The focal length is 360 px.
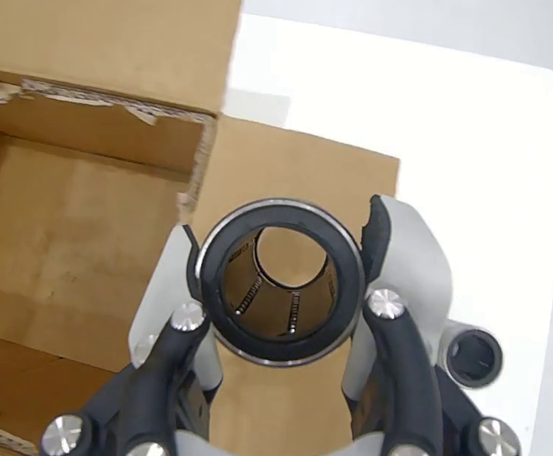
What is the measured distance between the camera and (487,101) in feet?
1.228

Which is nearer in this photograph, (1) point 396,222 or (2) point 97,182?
(1) point 396,222

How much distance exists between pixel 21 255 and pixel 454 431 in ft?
1.458

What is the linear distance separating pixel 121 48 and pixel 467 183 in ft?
1.123

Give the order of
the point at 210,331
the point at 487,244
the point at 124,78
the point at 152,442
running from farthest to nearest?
the point at 487,244
the point at 124,78
the point at 210,331
the point at 152,442

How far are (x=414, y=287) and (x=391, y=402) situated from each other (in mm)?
29

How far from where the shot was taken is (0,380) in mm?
283

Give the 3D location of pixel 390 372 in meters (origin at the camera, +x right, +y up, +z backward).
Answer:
(0.024, -0.031, -0.073)

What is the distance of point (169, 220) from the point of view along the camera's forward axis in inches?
14.90

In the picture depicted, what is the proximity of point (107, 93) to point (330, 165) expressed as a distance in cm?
15.5

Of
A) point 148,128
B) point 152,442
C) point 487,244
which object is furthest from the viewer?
point 487,244

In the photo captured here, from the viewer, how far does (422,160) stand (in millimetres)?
374

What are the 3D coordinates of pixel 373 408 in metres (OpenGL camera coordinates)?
(0.021, -0.040, -0.076)

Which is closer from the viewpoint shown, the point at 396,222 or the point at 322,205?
the point at 396,222

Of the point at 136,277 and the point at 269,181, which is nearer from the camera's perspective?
the point at 269,181

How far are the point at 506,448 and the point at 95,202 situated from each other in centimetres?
41.1

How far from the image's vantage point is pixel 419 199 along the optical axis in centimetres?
36.9

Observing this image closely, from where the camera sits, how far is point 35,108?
280 mm

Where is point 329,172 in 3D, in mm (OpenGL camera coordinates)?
(32, 35, -218)

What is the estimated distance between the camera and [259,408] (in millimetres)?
202

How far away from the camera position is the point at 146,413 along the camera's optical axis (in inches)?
2.71

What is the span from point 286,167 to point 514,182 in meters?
0.289

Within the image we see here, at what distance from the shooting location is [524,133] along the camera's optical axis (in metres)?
0.365
